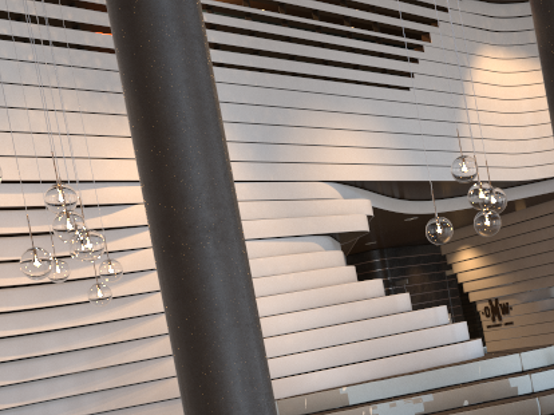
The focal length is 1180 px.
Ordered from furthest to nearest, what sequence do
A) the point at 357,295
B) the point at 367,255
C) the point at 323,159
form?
the point at 367,255 > the point at 323,159 > the point at 357,295

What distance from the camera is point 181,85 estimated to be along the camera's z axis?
473 centimetres

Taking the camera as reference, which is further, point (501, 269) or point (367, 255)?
point (367, 255)

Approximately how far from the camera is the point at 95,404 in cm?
962

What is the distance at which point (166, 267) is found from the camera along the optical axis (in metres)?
4.70

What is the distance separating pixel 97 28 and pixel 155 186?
214 inches

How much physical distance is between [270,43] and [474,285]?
951cm

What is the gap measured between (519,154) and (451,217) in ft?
6.34

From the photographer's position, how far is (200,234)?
4657 mm

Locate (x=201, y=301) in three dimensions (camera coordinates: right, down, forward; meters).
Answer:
(-0.30, 0.37, 4.63)

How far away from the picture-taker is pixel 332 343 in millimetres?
10296

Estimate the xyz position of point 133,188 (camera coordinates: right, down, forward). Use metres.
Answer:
(-1.17, -0.15, 9.72)

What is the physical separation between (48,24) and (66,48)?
28 cm

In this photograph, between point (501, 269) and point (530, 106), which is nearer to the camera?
point (530, 106)

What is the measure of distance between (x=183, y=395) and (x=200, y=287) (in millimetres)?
448

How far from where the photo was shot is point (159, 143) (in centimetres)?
471

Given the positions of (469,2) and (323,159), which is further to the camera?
(469,2)

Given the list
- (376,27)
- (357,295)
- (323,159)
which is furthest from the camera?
(376,27)

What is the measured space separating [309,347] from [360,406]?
0.77 metres

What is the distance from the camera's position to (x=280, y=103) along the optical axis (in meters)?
11.6

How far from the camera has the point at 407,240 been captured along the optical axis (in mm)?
20665

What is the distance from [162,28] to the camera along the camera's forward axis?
4746 millimetres

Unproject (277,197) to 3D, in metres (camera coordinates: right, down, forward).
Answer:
(0.01, -0.09, 11.28)
